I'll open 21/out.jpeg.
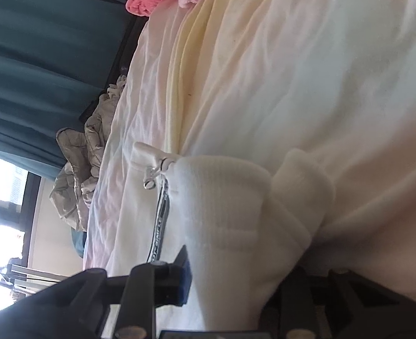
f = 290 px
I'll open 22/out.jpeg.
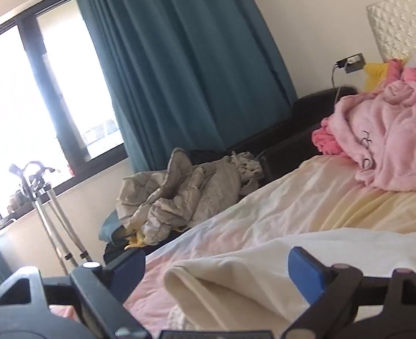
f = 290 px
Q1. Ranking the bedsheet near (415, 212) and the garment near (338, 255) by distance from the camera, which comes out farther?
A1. the bedsheet

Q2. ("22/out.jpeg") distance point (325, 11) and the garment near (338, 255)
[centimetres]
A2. about 146.1cm

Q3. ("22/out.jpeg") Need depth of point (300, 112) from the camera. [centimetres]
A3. about 186.0cm

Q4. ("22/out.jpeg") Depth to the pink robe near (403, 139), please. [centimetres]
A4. about 47.3cm

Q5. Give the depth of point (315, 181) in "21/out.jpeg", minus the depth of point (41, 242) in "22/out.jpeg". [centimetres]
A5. -151.6cm

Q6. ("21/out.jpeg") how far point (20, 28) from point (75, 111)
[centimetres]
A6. about 65.6cm

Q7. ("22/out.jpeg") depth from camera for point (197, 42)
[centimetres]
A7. about 176.9cm

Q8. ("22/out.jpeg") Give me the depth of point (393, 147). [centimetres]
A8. about 49.5cm

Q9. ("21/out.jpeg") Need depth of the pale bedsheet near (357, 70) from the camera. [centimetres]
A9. about 11.3cm

